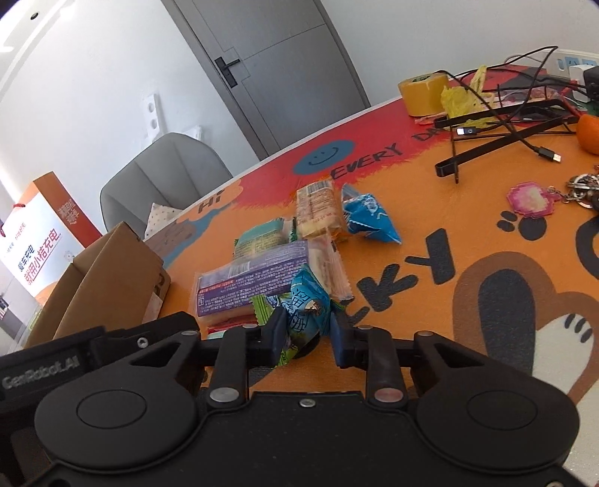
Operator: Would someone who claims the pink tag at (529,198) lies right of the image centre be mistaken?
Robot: No.
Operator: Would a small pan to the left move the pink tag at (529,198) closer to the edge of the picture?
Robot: Yes.
